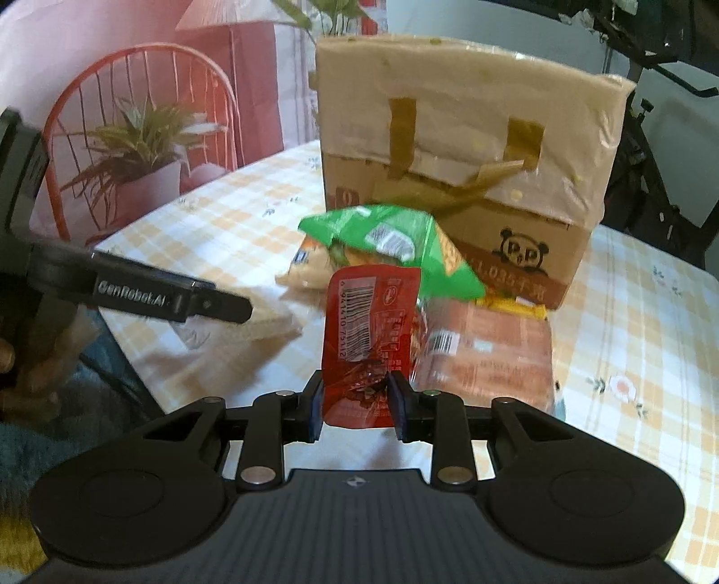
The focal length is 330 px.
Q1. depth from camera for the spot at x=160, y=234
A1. 42.8 cm

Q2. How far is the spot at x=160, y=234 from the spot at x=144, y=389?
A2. 27.6 cm

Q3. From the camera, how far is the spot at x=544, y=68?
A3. 16.8 cm

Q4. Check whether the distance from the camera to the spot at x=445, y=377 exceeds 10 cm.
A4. yes

